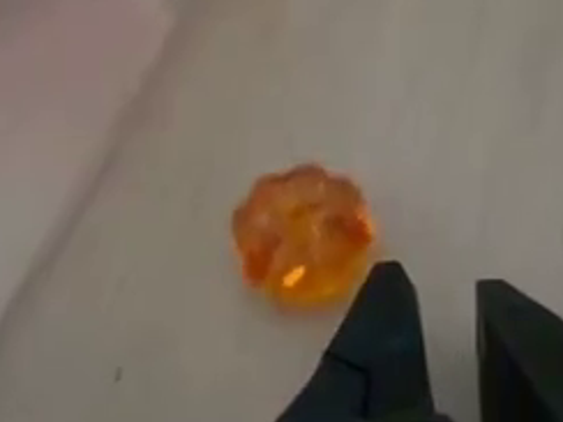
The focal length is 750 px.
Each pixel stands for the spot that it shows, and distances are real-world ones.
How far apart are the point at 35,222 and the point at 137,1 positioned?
0.061 metres

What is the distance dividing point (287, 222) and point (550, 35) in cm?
7.3

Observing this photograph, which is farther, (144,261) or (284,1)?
(284,1)

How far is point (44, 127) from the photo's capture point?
0.544ft

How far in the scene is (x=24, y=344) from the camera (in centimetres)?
13.9

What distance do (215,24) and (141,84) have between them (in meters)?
0.022

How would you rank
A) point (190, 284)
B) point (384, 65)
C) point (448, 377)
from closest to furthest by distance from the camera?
point (448, 377)
point (190, 284)
point (384, 65)

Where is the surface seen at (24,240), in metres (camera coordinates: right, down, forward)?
(-0.047, 0.005, 0.151)

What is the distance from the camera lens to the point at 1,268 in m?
0.148

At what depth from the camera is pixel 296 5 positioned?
173 mm

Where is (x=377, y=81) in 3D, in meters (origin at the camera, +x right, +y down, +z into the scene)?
(0.020, -0.027, 0.157)

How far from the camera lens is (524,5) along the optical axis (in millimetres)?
161

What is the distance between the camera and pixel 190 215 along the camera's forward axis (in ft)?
0.482

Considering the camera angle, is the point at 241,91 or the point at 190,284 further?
the point at 241,91

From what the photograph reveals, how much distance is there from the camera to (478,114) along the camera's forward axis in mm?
147

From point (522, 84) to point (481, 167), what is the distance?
0.023m

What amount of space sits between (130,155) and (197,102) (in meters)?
0.018

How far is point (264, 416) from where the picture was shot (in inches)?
4.83

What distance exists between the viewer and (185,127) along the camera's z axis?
0.522 feet

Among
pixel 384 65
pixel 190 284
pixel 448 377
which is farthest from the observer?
pixel 384 65

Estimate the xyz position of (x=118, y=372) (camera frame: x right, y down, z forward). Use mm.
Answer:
(-26, 27, 132)

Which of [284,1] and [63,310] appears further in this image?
[284,1]

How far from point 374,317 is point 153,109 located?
89 mm
